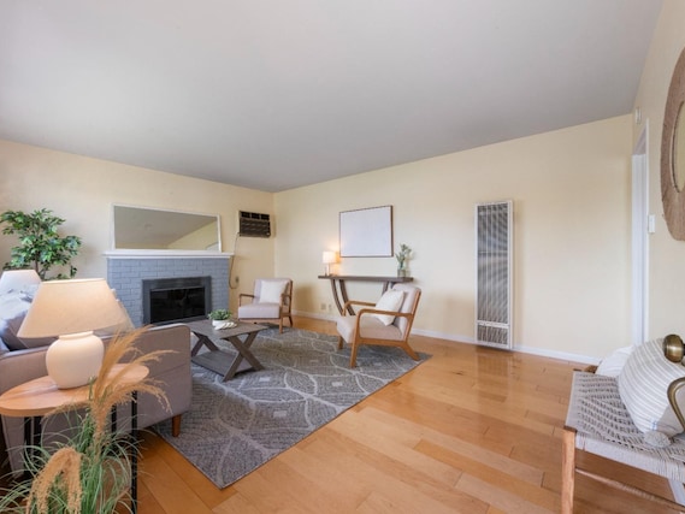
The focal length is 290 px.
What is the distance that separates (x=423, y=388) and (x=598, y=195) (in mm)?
2529

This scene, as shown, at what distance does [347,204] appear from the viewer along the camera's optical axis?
15.8 feet

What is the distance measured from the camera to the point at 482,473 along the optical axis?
1.44 meters

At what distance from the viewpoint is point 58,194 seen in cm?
372

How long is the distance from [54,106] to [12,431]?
8.71ft

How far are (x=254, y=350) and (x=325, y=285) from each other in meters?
1.96

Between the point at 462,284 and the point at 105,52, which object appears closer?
the point at 105,52

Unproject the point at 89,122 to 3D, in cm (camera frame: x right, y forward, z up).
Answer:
(-242, 294, 130)

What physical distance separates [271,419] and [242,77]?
2444 millimetres

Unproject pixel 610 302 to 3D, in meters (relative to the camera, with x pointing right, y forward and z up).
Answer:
(2.60, 2.68, -0.44)

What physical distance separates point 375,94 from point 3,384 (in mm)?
2778

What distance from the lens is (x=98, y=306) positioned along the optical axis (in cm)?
131

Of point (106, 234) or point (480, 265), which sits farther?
point (106, 234)

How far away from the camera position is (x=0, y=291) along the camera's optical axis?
2585mm

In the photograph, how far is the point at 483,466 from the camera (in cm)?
148

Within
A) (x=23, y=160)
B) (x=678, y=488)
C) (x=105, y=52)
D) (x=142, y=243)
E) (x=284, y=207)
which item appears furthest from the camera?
(x=284, y=207)

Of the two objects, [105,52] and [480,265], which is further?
[480,265]

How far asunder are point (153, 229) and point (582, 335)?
5.57 m

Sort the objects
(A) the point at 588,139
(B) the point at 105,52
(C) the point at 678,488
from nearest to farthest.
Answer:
(C) the point at 678,488, (B) the point at 105,52, (A) the point at 588,139

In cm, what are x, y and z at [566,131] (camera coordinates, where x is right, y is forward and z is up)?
(233, 290, 130)

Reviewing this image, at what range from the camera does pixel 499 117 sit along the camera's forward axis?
272cm

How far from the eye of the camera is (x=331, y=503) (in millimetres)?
1318

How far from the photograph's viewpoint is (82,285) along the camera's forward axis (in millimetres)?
1300
